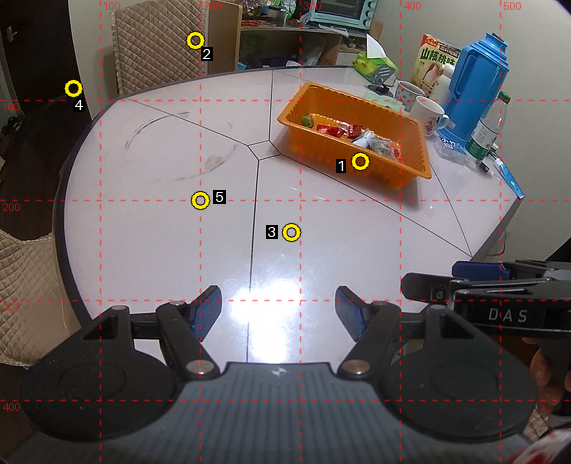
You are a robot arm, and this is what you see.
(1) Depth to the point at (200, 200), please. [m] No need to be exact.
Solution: ~0.37 m
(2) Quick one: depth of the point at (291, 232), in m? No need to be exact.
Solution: ~0.36 m
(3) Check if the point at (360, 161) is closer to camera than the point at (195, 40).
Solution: yes
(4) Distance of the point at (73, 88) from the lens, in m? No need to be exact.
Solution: ~1.87 m
